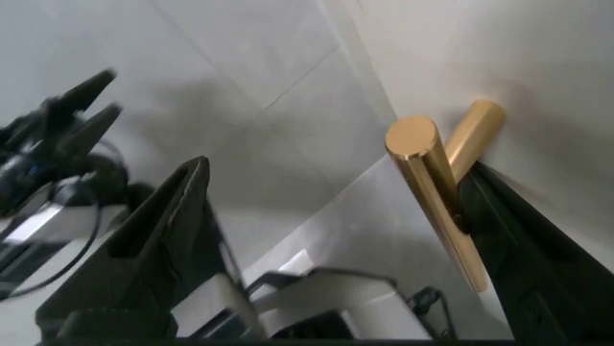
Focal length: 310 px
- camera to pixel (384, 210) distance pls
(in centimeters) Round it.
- 83 centimeters
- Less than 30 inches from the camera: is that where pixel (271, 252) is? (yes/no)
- No
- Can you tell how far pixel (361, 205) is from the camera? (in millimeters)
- 870 millimeters
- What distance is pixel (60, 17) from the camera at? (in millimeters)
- 426 millimeters
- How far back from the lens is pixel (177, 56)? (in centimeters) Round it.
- 51 centimeters
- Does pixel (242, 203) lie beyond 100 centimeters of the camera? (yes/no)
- No
